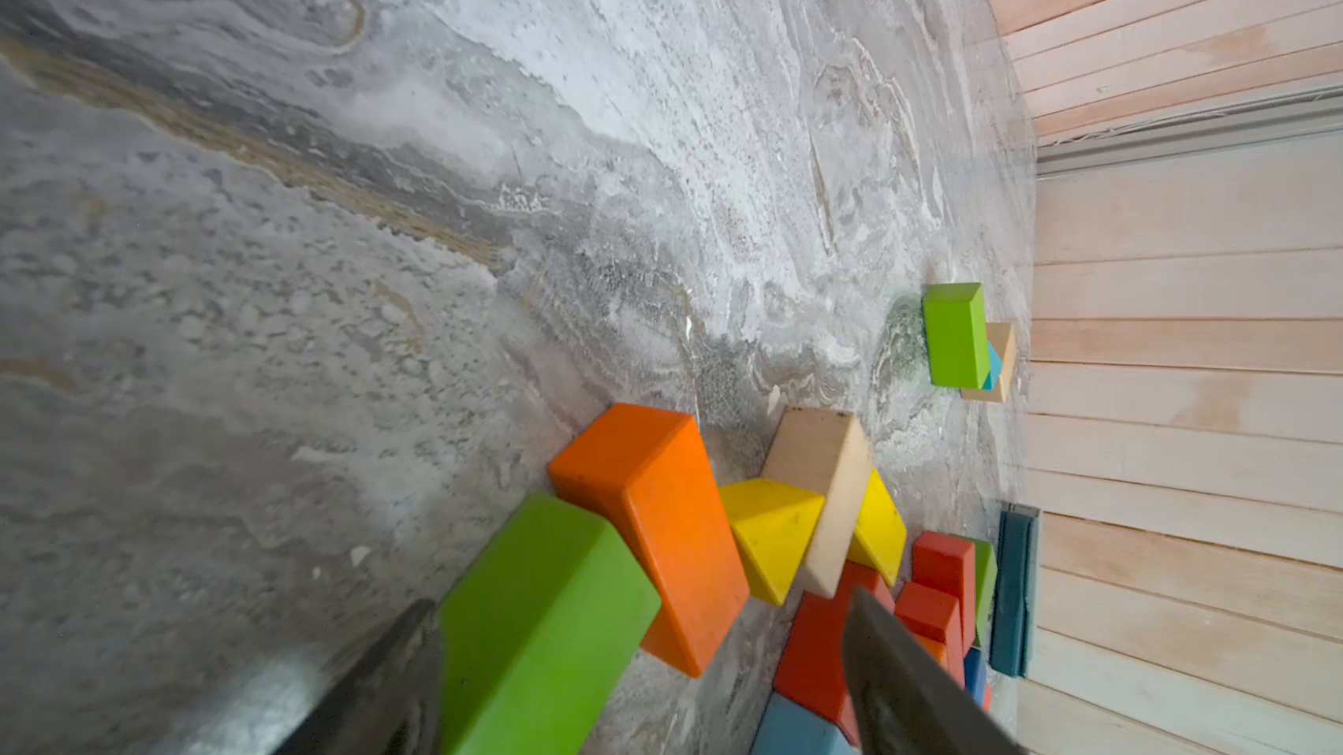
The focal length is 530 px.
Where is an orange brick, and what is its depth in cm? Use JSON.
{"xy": [632, 470], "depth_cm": 12.1}
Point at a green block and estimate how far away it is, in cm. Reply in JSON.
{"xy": [548, 614], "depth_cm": 10.1}
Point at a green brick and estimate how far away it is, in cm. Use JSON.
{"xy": [990, 562], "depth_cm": 37.3}
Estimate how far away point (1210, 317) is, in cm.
61.4
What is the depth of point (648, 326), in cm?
16.2
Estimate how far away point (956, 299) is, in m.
0.334
